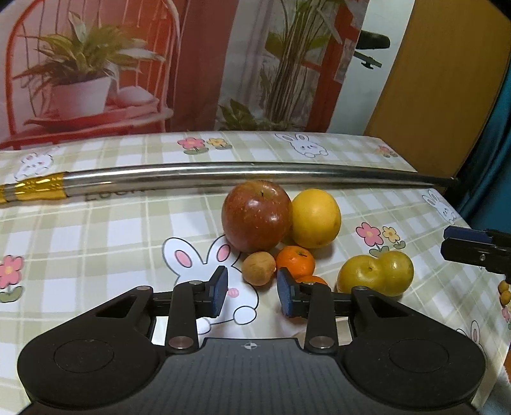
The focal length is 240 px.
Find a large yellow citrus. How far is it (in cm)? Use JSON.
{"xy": [315, 218], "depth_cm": 19.8}
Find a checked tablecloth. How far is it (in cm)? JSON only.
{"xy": [96, 230], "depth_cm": 18.9}
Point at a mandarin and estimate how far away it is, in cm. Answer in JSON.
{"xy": [295, 262], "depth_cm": 18.2}
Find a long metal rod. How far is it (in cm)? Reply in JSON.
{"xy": [224, 172], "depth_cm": 25.5}
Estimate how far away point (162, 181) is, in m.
0.23
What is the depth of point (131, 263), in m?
0.18
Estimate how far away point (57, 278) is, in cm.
14.4
